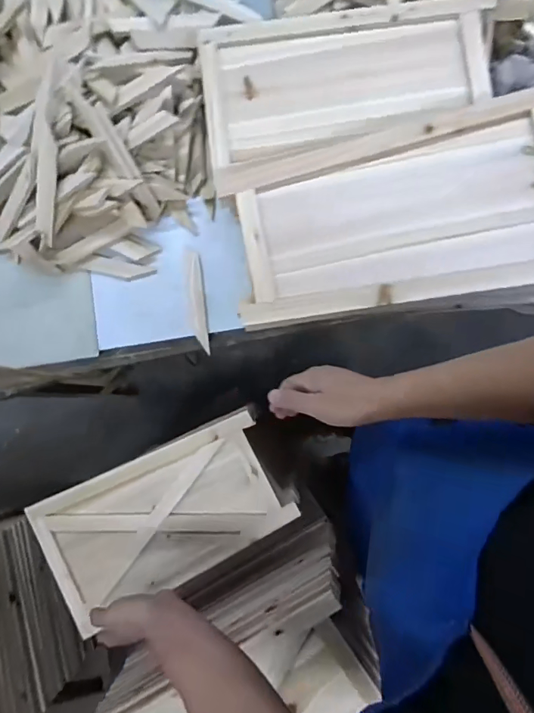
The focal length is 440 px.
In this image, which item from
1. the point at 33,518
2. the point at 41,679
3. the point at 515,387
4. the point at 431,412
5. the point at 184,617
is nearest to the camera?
the point at 515,387

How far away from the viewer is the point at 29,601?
3.744 feet

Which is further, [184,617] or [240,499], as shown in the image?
[240,499]

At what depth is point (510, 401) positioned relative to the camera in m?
0.401

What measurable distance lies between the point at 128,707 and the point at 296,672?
0.255 meters

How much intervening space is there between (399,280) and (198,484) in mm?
495

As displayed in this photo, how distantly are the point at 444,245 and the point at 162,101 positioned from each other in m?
0.513

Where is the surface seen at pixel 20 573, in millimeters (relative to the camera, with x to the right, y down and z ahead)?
(-633, 557, 1138)

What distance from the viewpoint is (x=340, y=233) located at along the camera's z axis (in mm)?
583

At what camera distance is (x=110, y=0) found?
75.1 centimetres

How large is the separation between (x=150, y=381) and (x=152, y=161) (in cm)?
84.8

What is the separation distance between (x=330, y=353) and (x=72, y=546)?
80.4 cm

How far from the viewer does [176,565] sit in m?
0.791

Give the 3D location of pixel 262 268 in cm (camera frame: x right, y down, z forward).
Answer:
(-0.6, -11.9, 59.7)

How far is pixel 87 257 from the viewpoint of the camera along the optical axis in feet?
2.619

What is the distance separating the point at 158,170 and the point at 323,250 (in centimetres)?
35.6

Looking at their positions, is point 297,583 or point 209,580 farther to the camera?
point 209,580

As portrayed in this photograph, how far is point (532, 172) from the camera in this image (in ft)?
1.888

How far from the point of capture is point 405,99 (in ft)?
2.220

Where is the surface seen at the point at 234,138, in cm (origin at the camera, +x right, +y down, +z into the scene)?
(-5.0, -33.9, 68.8)

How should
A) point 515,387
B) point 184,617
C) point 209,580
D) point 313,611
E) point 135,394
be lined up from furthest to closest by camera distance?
point 135,394, point 209,580, point 313,611, point 184,617, point 515,387

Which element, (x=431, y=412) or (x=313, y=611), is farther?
(x=313, y=611)

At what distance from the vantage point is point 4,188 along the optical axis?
29.86 inches
